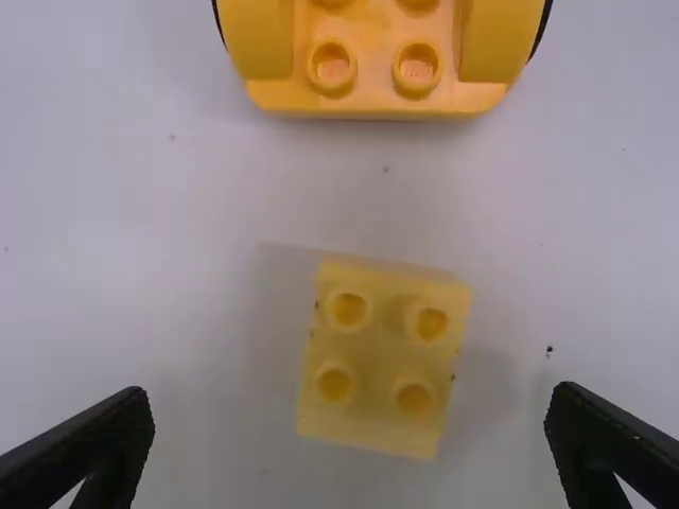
Question: Estimate depth: pixel <390, 224>.
Answer: 0.102 m

Question: Estimate depth: pixel <83, 35>.
Answer: 0.102 m

Question: Estimate depth: pixel <417, 104>.
Answer: 0.079 m

Question: Estimate depth: pixel <532, 152>.
Answer: 0.097 m

Question: Estimate depth: pixel <27, 77>.
Answer: 0.105 m

Question: Estimate depth: pixel <345, 438>.
Answer: 0.092 m

